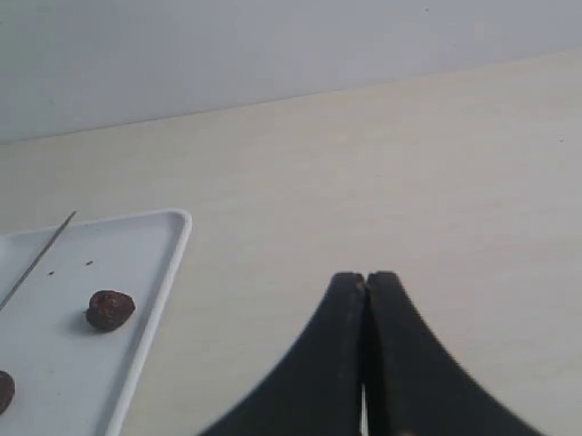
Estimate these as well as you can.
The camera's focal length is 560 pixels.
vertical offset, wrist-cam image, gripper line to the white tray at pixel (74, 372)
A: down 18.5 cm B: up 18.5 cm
A
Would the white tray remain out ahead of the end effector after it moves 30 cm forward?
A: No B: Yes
A
